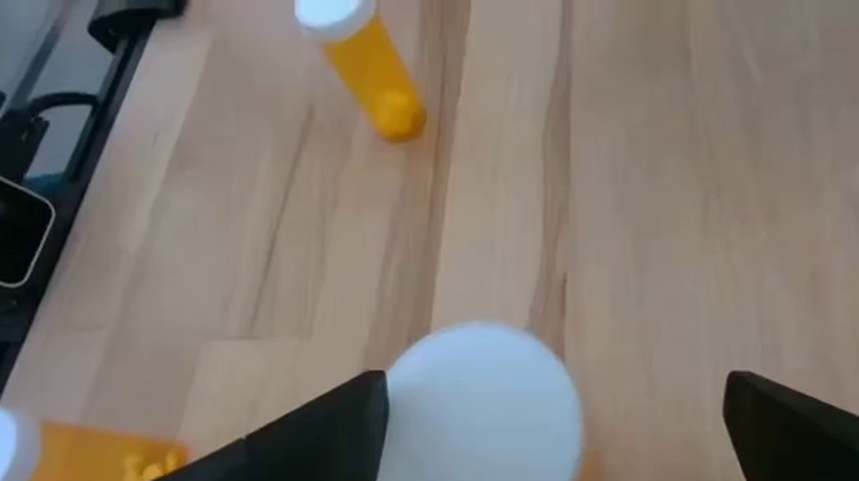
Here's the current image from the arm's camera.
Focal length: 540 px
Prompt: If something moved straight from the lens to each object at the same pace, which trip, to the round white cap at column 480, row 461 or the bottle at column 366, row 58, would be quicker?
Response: The round white cap.

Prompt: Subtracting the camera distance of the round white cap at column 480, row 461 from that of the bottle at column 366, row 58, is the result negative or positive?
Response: Positive.

